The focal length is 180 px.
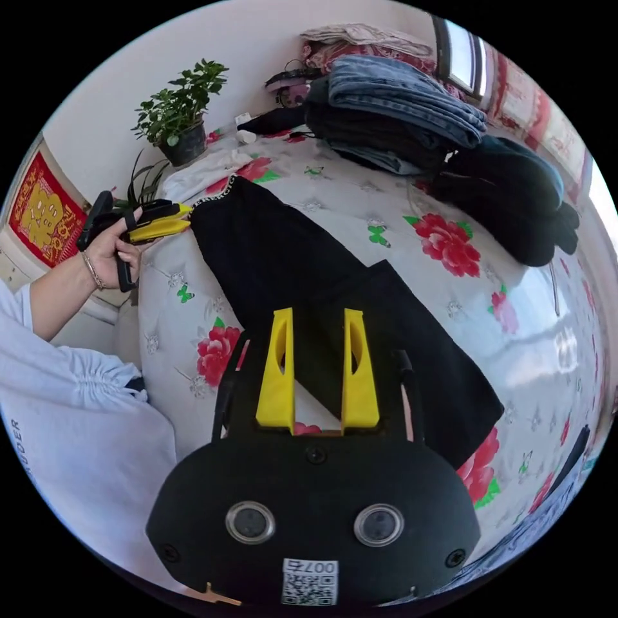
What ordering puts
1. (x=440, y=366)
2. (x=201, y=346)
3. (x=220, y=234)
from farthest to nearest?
(x=220, y=234) > (x=201, y=346) > (x=440, y=366)

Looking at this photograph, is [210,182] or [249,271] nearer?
[249,271]

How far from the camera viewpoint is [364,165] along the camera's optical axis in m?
0.400

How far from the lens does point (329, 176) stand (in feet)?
1.260

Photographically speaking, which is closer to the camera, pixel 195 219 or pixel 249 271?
pixel 249 271

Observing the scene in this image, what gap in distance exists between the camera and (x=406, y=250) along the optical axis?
285mm

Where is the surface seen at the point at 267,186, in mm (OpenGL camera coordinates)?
(-108, 329, -389)

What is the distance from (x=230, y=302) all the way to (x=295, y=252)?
0.135 meters

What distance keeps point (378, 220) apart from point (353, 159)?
0.953 feet

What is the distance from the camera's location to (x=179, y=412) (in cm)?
21.2

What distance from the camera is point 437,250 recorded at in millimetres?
281

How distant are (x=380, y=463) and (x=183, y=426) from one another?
0.977ft

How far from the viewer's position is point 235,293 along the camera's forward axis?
275 mm

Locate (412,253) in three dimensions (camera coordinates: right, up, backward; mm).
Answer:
(184, 110, -282)

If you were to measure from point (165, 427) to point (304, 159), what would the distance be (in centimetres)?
72.2

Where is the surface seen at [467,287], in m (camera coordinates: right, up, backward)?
(0.284, 0.049, -0.249)

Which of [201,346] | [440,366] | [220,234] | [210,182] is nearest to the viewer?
[440,366]

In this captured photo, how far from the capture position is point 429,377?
0.202 metres

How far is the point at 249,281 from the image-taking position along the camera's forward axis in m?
0.278

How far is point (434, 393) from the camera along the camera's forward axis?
194 mm

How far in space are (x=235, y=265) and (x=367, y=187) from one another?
351mm

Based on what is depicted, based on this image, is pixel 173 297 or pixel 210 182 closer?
pixel 173 297

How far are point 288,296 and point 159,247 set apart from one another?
1.315 ft
